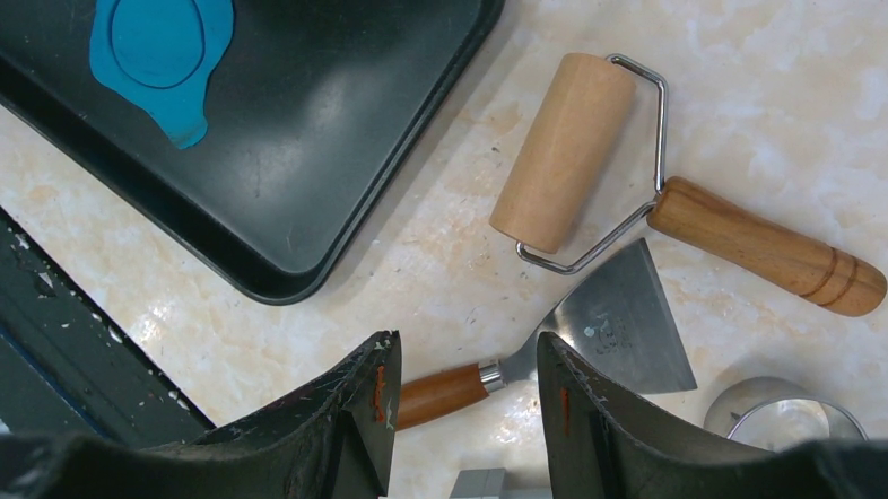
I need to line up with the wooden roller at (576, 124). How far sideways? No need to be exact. 51 mm to the right.
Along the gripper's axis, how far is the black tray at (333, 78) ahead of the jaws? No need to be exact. 195 mm.
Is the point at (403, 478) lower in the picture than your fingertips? Yes.
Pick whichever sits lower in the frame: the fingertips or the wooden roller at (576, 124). The fingertips.
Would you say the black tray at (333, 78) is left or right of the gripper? Left.
